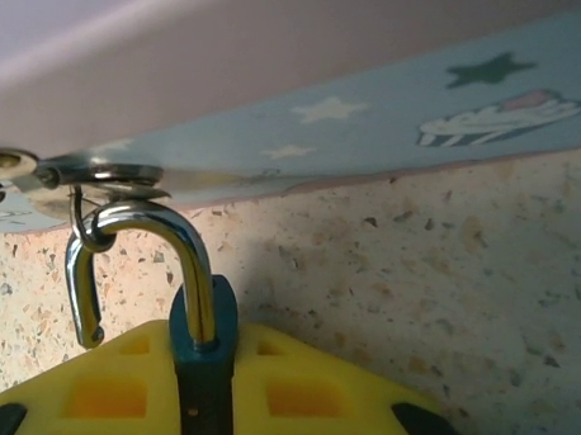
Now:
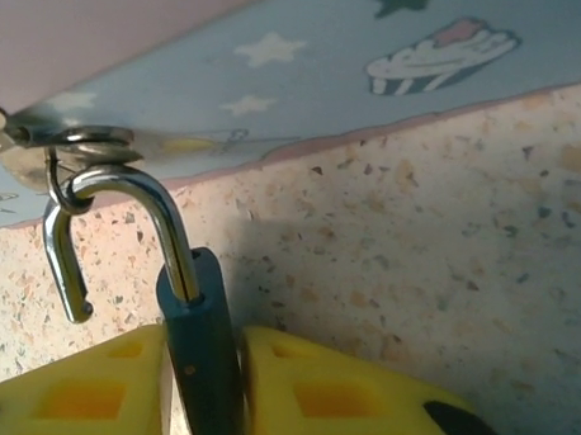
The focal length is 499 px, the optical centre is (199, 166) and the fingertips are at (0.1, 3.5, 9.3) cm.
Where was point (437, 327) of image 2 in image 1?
[508, 403]
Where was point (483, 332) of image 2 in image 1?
[562, 413]
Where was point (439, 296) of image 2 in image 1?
[512, 369]
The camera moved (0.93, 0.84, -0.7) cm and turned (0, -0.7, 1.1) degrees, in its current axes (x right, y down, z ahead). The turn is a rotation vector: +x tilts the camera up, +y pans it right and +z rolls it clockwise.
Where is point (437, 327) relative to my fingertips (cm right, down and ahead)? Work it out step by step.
Same point in image 1: (508, 403)
Lens distortion: small
With the camera's turn undone = (508, 403) rotated by (0, 0.7, -1.1) degrees = (521, 399)
Parallax in x = 521 − 437 = 84 px
Pixels from centre = 521 − 199 = 322 px
Depth = (focal length × move right − pixels from centre × move ahead) ÷ parallax = (499 × 0.93 − 322 × (-0.7)) ÷ 84 = (464.07 − (-225.4)) ÷ 84 = 689.47 ÷ 84 = 8.2 cm
Right of the camera = (x − centre x) × depth ÷ focal length = (437 − 199) × 8.2 ÷ 499 = 3.9 cm
Down from the camera = (y − centre y) × depth ÷ focal length = (327 − 166) × 8.2 ÷ 499 = 2.6 cm
Offset = (right, down, depth) − fingertips = (3.9, 2.6, 8.2) − (0.1, 3.5, 9.3) = (3.8, -0.9, -1.1) cm
Is that point where the fingertips would close? maybe
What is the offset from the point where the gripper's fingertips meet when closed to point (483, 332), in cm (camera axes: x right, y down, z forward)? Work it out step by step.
Same point in image 1: (562, 413)
Lens distortion: small
With the camera's turn undone = (562, 413) rotated by (0, 0.7, -1.1) degrees = (576, 408)
Parallax in x = 576 − 483 = 93 px
Pixels from centre = 576 − 199 = 377 px
Depth = (focal length × move right − pixels from centre × move ahead) ÷ parallax = (499 × 0.93 − 377 × (-0.7)) ÷ 93 = (464.07 − (-263.9)) ÷ 93 = 727.97 ÷ 93 = 7.8 cm
Right of the camera = (x − centre x) × depth ÷ focal length = (483 − 199) × 7.8 ÷ 499 = 4.4 cm
Down from the camera = (y − centre y) × depth ÷ focal length = (332 − 166) × 7.8 ÷ 499 = 2.6 cm
Offset = (right, down, depth) − fingertips = (4.4, 2.6, 7.8) − (0.1, 3.5, 9.3) = (4.3, -0.9, -1.5) cm
Is that point where the fingertips would close? maybe
